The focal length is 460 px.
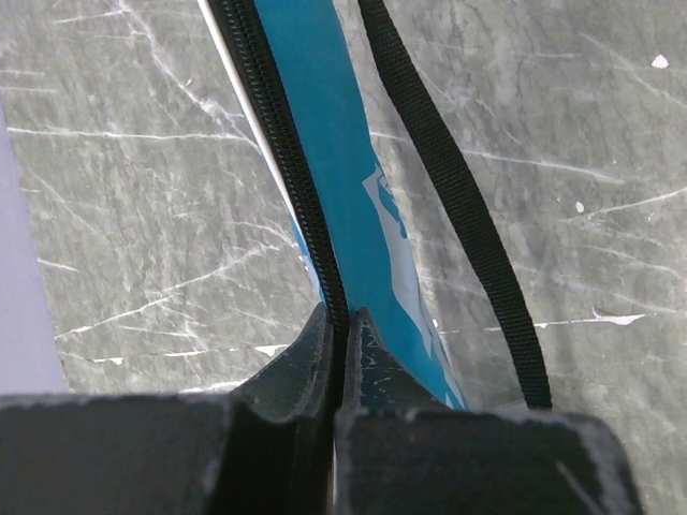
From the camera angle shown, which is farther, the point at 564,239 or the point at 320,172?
the point at 564,239

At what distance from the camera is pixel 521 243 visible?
345 millimetres

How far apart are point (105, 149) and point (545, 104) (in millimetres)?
422

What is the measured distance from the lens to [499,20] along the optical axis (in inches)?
13.05

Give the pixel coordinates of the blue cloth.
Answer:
(344, 172)

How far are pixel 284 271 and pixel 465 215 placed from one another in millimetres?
169

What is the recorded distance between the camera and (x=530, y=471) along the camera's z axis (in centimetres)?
3.1

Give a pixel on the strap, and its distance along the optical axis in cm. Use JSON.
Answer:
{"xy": [450, 193], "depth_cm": 36.6}

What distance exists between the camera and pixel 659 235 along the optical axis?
0.309 metres

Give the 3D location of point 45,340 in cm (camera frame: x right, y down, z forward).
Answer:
(-34.2, 9.6, 54.7)

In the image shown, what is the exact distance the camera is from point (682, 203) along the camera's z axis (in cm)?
30.2

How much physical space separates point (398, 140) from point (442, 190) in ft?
0.176

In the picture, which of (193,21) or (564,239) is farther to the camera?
(193,21)

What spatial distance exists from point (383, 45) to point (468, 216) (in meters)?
0.151

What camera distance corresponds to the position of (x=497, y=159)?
0.344 metres

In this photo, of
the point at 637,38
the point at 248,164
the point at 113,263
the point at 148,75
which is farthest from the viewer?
the point at 113,263

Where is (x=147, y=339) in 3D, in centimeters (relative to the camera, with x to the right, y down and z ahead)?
(-20.6, 8.7, 49.9)

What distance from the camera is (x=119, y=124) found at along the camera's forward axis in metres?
0.477

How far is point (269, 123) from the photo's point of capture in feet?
0.368
